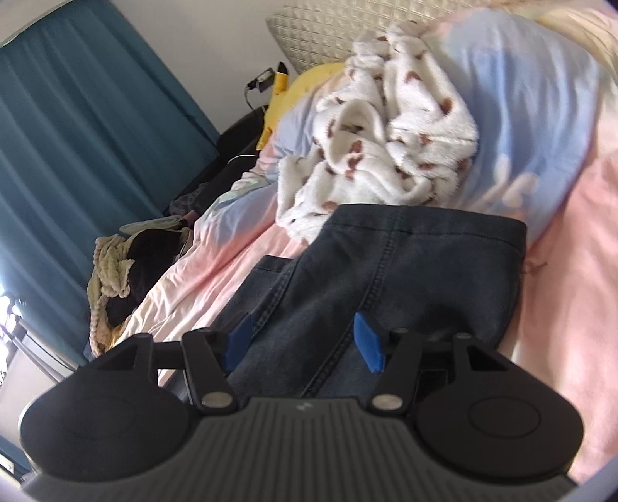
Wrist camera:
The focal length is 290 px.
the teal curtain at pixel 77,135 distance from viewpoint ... 1170 mm
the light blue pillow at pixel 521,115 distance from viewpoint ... 222 mm
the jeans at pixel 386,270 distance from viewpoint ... 232 mm
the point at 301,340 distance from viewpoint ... 225 mm
